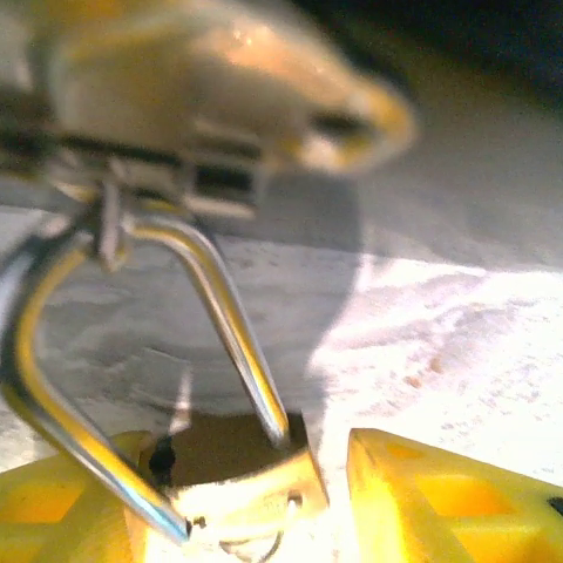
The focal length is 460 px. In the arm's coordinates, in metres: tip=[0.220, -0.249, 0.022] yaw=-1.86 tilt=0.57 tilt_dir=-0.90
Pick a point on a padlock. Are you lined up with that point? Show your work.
Padlock: at (235, 452)
Where the gripper would land: (249, 455)
Gap right in the image ~ -0.005 m
Gap up in the image ~ 0.002 m
Image right, in the arm's axes = (cos(yaw), sin(yaw)) = (cos(-1.86), sin(-1.86)) = (-0.285, -0.958)
Image up, in the arm's axes = (-sin(yaw), cos(yaw)) = (0.958, -0.285)
Move = gap right * image right + gap up * image up = -0.005 * (-0.285, -0.958) + 0.002 * (0.958, -0.285) = (0.003, 0.004) m
Goal = tip + move = (0.220, -0.249) + (0.003, 0.004) = (0.223, -0.245) m
Length of the move = sqrt(0.003**2 + 0.004**2) = 0.005 m
Lined up (within 0.02 m)? 0.005 < 0.02, so yes
